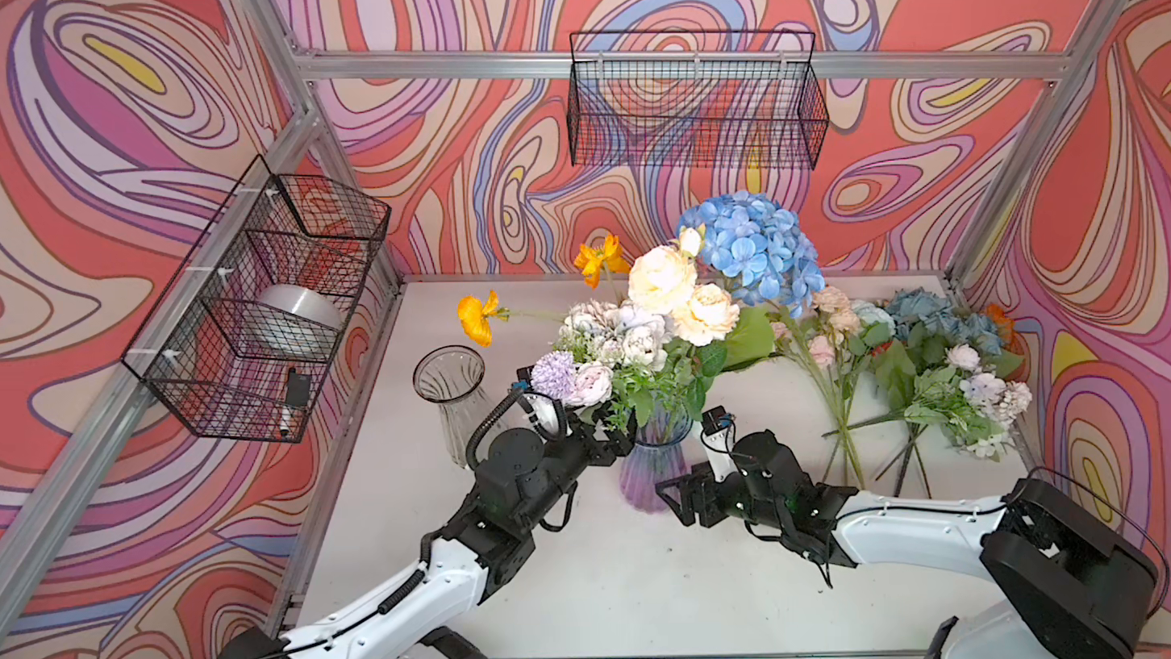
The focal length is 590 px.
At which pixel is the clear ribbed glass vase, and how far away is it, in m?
(452, 375), 0.852 m
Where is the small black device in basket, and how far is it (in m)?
(300, 383), 0.746 m
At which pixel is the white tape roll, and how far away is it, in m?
(298, 300), 0.755 m
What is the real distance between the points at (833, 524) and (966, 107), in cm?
79.0
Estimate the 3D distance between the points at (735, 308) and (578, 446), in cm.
24.4
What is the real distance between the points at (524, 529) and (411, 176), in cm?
74.7
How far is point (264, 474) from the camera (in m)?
0.85
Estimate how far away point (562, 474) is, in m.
0.68
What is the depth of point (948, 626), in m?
0.68
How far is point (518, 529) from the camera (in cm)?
62.6
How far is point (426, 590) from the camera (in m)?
0.53
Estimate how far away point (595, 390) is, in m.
0.66
